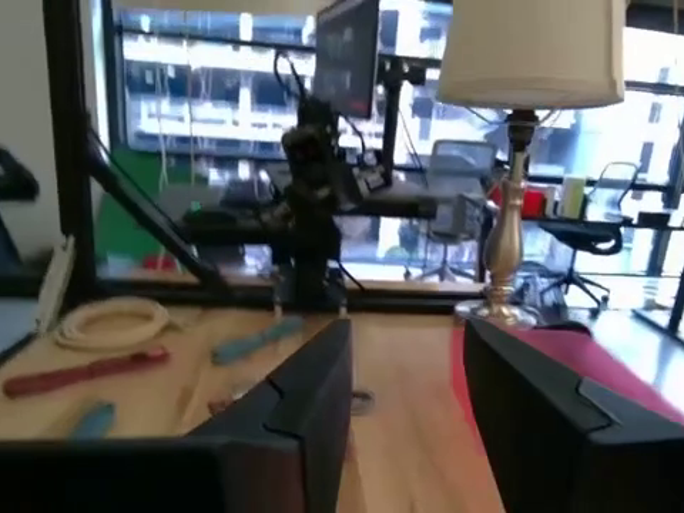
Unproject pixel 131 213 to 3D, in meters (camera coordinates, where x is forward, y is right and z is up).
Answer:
(0.734, -0.324, 0.067)

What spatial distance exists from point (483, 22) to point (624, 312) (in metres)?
3.315

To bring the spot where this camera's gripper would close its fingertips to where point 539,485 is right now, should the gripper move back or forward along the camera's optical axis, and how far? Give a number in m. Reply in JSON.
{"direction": "back", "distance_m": 0.041}

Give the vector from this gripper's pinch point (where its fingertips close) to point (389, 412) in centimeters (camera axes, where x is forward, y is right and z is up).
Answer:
(40.3, 3.6, -15.5)

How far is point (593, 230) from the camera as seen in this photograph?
8.410ft

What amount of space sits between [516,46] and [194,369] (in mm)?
556

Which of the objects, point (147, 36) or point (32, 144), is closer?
point (32, 144)

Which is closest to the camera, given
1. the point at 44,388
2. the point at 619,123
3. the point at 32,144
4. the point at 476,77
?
the point at 44,388

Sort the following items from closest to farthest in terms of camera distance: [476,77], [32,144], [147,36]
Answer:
[476,77]
[32,144]
[147,36]

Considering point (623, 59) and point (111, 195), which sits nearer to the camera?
point (623, 59)

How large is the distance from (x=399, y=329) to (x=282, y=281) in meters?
0.235

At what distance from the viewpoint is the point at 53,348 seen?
608mm

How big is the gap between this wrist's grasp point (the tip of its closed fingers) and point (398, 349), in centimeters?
57.2

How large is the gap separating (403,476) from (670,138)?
4.308 meters

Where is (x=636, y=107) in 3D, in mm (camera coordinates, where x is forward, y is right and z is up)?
(3537, 2369, 1200)

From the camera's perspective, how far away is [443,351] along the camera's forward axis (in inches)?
26.30

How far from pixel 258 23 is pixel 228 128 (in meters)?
0.771

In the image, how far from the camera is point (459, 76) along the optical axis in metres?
0.596

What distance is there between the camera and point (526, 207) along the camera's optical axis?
235.3cm

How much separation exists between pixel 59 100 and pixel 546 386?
780 millimetres

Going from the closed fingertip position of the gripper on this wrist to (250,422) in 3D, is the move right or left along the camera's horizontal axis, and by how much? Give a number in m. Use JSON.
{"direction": "left", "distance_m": 0.030}

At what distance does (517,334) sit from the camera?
0.585 meters

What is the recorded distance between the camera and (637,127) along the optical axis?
357.4 cm

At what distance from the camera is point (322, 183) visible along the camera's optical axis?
0.606 m

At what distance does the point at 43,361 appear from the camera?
576 millimetres

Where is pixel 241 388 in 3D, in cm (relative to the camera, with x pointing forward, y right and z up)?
(54.3, -11.5, -15.3)

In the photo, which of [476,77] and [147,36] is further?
[147,36]
